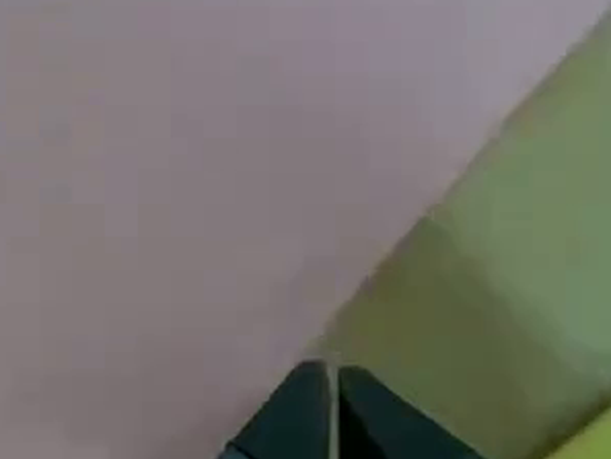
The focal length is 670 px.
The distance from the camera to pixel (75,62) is 13.3 centimeters.
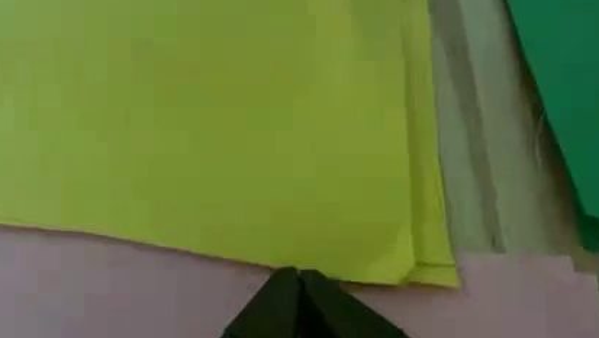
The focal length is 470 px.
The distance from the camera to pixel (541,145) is 14.8 centimeters.
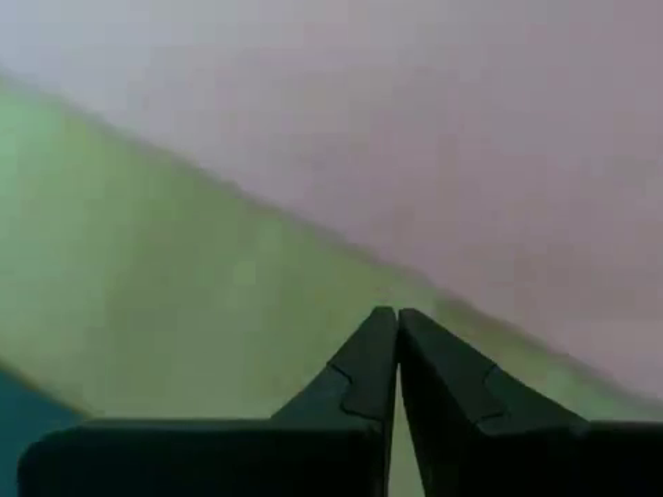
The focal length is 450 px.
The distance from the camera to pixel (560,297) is 12.4 centimeters.
